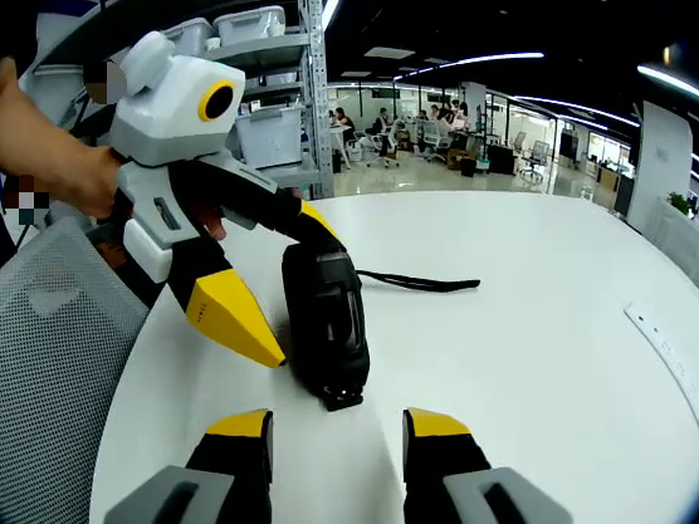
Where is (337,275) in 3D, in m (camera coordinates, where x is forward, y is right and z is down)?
(0.150, -0.007, 0.008)

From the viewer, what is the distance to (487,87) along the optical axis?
14.810ft

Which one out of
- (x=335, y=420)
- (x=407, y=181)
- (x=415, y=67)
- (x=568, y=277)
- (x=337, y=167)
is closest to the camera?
(x=335, y=420)

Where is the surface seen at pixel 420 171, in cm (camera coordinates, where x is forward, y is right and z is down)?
(410.5, 116.5, -150.3)

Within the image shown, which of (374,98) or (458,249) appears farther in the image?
(374,98)

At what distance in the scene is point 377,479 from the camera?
11.2 cm

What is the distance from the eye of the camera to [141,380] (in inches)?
6.49

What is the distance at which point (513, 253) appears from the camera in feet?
1.057

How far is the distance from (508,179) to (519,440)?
5.007m

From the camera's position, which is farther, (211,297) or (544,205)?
(544,205)

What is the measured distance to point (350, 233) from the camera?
381 millimetres

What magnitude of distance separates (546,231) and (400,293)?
354 mm

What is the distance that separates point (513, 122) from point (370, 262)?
20.870 ft

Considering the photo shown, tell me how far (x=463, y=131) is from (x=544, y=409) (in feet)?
17.681

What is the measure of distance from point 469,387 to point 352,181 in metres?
3.689

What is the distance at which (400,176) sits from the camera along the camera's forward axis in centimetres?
381.0

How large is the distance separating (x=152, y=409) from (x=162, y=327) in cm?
10.3

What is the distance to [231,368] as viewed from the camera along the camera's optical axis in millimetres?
184

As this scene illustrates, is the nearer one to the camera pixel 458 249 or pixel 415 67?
pixel 458 249

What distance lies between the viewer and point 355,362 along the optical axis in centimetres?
14.8

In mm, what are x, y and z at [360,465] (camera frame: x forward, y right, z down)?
(120, 7, 116)

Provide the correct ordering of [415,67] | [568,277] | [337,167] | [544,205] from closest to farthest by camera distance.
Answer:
[568,277], [544,205], [337,167], [415,67]

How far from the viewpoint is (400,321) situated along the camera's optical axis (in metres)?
0.225
